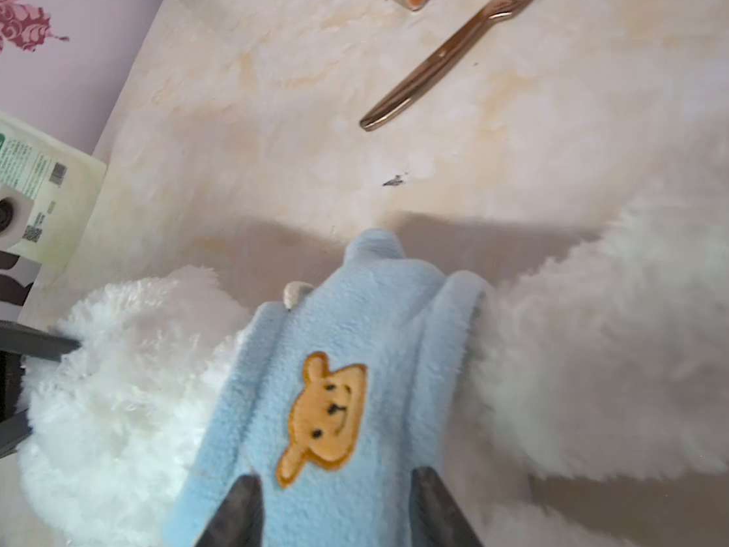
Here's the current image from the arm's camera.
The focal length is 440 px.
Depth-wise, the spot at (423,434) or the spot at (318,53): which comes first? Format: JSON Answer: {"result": "spot at (423,434)"}
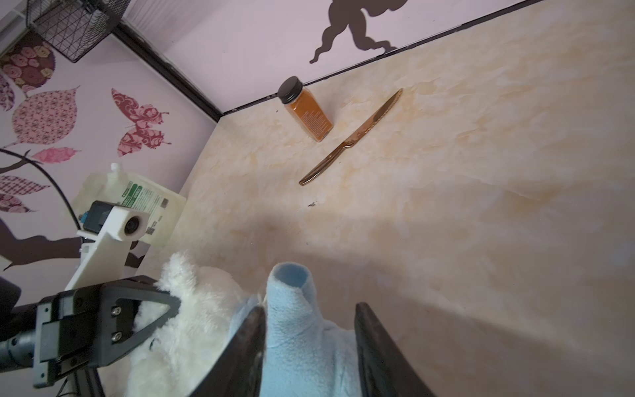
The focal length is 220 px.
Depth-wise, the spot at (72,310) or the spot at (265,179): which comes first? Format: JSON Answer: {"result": "spot at (72,310)"}
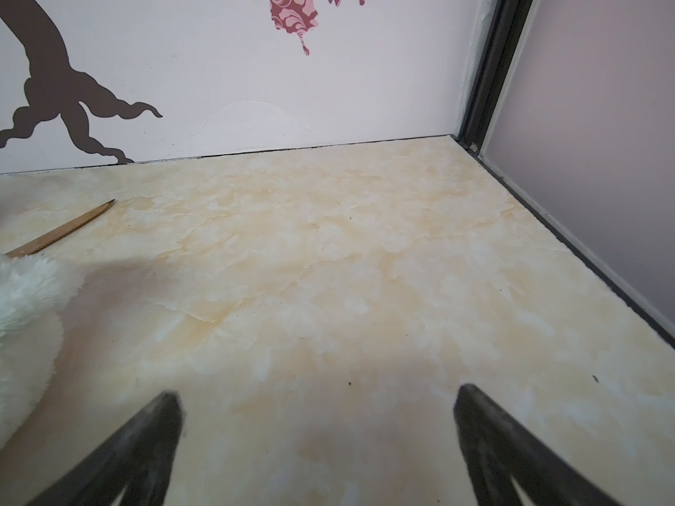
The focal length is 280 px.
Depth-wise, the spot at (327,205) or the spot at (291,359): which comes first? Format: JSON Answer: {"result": "spot at (291,359)"}
